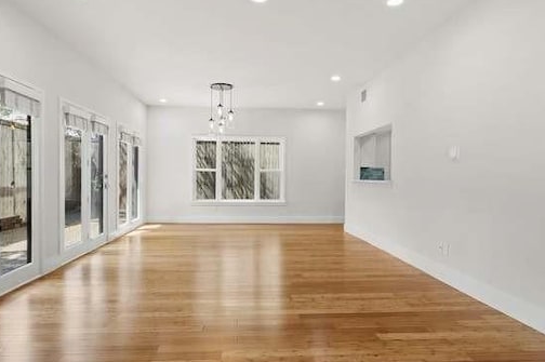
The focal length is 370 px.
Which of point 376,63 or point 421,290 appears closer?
point 421,290

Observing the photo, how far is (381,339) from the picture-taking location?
2572mm

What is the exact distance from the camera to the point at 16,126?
3861mm

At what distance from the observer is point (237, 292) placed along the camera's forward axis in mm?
3591

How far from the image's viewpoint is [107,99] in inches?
248

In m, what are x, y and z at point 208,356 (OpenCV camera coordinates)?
(-0.41, 1.11, 2.30)

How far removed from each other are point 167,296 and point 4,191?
198cm

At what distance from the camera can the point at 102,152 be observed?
20.3 ft

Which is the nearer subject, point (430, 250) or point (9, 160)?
point (9, 160)

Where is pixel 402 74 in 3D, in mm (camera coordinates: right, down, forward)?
(1817, -1495, 5232)

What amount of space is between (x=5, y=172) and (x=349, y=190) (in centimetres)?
592

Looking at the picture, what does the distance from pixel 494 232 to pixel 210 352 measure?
267cm

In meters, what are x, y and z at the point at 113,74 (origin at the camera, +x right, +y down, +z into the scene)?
(-2.73, -1.83, 6.24)

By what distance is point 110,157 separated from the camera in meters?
6.43

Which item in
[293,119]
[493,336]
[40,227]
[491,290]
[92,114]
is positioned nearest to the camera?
[493,336]

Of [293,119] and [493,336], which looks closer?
[493,336]

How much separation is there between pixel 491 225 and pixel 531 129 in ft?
3.02

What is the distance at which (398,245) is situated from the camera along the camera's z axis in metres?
5.28

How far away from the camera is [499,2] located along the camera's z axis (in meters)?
3.36

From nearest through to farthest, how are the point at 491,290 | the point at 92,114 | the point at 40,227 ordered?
the point at 491,290 < the point at 40,227 < the point at 92,114

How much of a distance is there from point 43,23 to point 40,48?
281 millimetres

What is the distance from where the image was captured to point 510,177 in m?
3.16

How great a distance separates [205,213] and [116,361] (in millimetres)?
7174
